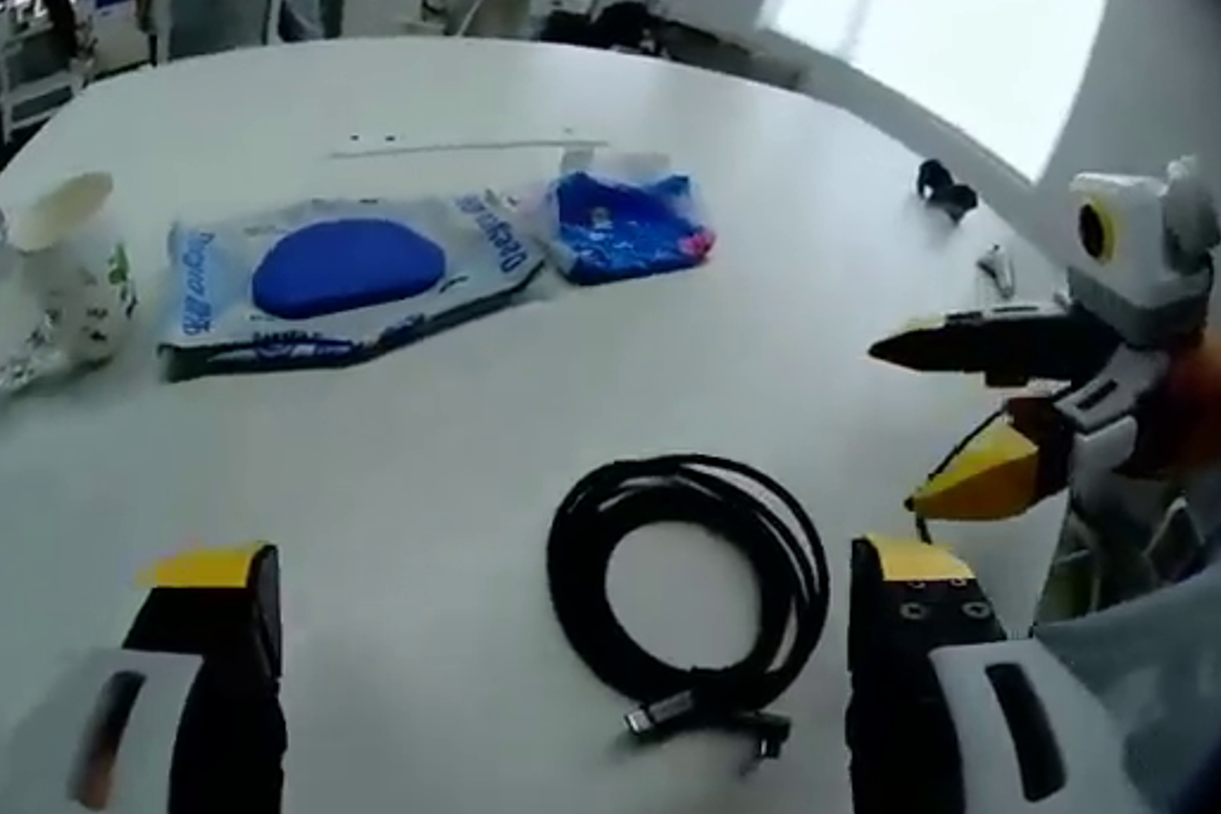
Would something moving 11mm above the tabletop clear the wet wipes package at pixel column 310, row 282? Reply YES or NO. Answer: NO
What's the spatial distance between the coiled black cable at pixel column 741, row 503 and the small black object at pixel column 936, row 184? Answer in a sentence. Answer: The straight-line distance between the coiled black cable at pixel column 741, row 503 and the small black object at pixel column 936, row 184 is 1031mm.
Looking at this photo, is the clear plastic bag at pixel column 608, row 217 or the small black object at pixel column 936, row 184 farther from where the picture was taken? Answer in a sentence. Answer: Checking the clear plastic bag at pixel column 608, row 217 against the small black object at pixel column 936, row 184, the farther from the camera turns out to be the small black object.
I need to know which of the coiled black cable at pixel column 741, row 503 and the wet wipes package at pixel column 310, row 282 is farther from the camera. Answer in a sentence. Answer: Comparing the coiled black cable at pixel column 741, row 503 with the wet wipes package at pixel column 310, row 282, the object at greater depth is the wet wipes package.
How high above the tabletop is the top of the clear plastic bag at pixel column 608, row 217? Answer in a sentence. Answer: The top of the clear plastic bag at pixel column 608, row 217 is 47mm above the tabletop.
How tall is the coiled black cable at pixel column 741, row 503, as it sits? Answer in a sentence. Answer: The coiled black cable at pixel column 741, row 503 stands 15mm high.
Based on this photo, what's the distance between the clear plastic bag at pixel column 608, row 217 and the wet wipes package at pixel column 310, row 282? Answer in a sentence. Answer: The segment joining the clear plastic bag at pixel column 608, row 217 and the wet wipes package at pixel column 310, row 282 has a length of 205mm.
